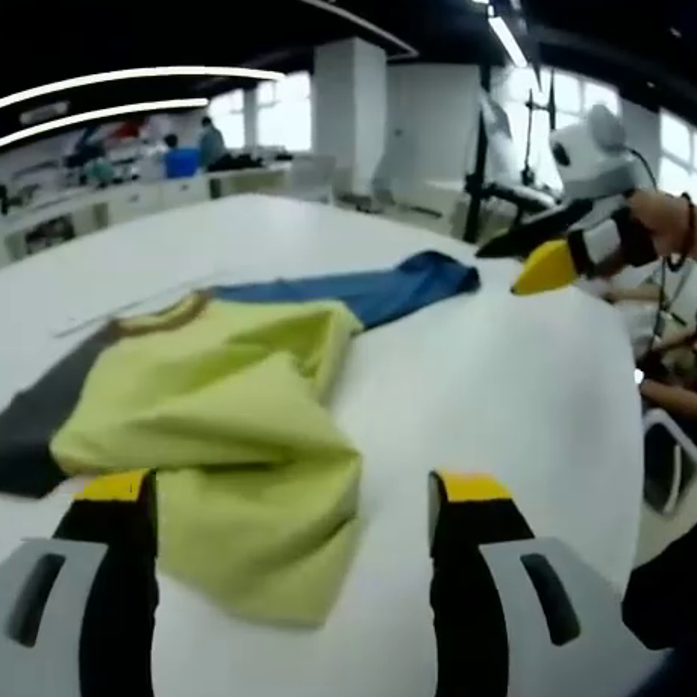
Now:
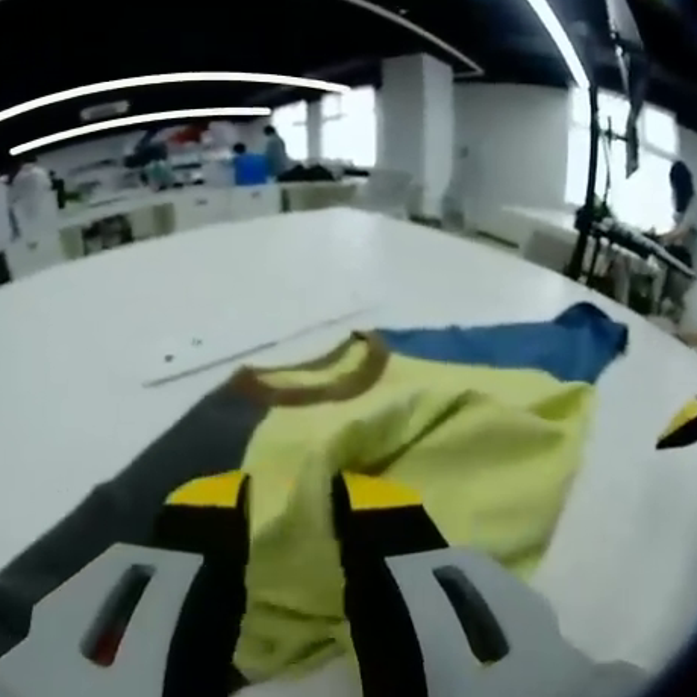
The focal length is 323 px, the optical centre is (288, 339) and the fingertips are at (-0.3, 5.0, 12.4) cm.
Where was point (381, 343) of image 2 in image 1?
[210, 294]
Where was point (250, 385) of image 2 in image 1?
[113, 328]
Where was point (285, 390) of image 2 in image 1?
[133, 328]
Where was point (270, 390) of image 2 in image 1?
[124, 329]
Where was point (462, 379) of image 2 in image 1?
[264, 313]
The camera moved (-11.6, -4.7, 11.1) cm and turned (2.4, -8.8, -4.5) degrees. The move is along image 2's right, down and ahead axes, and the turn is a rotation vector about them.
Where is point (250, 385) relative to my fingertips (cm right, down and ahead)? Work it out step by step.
Same point in image 1: (113, 328)
Lens distortion: too large to triangulate
Depth by eye ≈ 24.1 cm
Right of the camera = (x - centre x) × depth / focal length = (250 - 288) × 24.1 / 323 = -2.8 cm
Down from the camera = (y - centre y) × depth / focal length = (385 - 339) × 24.1 / 323 = 3.4 cm
Offset = (right, down, depth) - fingertips = (-2.8, 3.4, 24.1) - (-0.3, 5.0, 12.4) = (-2.5, -1.6, 11.7) cm
If I closed now, would that point be between the fingertips? no
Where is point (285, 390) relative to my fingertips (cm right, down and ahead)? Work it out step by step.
Same point in image 1: (133, 328)
Lens distortion: too large to triangulate
Depth by eye ≈ 23.5 cm
Right of the camera = (x - centre x) × depth / focal length = (285 - 288) × 23.5 / 323 = -0.2 cm
Down from the camera = (y - centre y) × depth / focal length = (390 - 339) × 23.5 / 323 = 3.7 cm
Offset = (right, down, depth) - fingertips = (-0.2, 3.7, 23.5) - (-0.3, 5.0, 12.4) = (0.1, -1.3, 11.1) cm
If I closed now, would that point be between the fingertips? no
